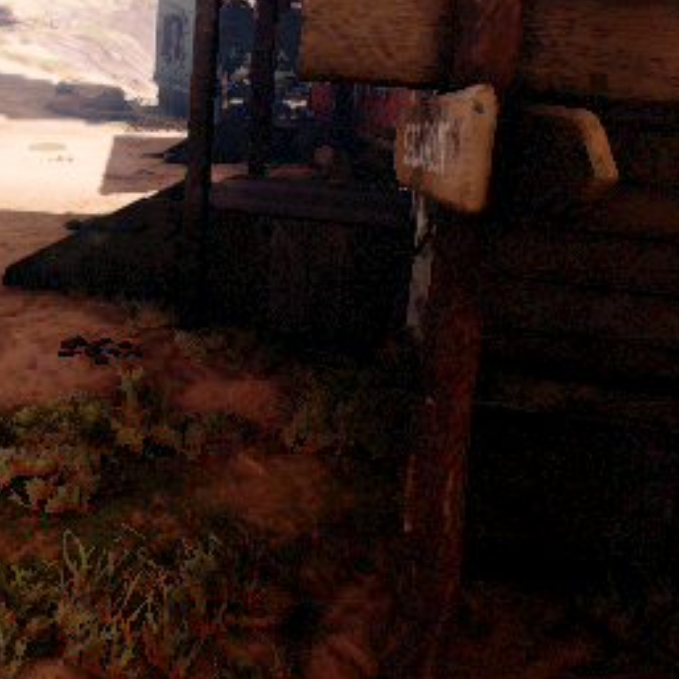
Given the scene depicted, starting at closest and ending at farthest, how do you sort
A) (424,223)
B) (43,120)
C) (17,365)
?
(424,223), (17,365), (43,120)

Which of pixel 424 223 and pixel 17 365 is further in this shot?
pixel 17 365

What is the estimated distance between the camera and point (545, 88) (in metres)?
2.36

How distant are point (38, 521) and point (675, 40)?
327 centimetres

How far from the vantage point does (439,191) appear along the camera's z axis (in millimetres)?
2055

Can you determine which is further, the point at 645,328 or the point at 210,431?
the point at 210,431

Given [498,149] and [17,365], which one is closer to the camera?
[498,149]

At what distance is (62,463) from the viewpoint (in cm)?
434

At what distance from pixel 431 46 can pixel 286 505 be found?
8.53ft

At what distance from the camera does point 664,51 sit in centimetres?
235

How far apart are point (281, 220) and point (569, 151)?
4.66 metres

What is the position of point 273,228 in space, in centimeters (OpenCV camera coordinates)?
(-54, -90, 659)

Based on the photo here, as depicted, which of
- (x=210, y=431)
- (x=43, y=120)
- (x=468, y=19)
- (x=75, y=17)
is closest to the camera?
(x=468, y=19)

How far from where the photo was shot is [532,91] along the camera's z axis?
7.76 feet

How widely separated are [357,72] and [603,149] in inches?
28.5

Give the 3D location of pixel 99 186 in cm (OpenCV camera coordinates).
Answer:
(-376, -242, 1270)

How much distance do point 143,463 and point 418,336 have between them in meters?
1.81

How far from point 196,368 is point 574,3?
4.27 m

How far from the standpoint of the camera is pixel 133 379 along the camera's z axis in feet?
16.2

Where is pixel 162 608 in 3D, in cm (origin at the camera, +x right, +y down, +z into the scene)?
(-67, 98, 324)

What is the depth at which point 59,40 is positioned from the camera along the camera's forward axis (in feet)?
125

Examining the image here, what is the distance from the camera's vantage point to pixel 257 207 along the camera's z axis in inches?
267

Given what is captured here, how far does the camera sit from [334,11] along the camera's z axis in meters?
2.26
